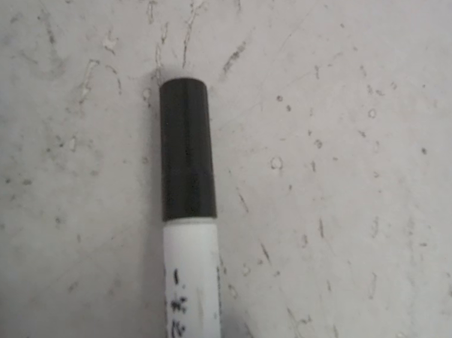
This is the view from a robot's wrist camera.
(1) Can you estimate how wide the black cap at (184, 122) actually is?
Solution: 0.5 inches
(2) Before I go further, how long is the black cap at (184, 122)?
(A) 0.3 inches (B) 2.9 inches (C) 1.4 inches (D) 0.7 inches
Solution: (C) 1.4 inches
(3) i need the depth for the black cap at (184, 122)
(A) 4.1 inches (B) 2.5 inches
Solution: (A) 4.1 inches
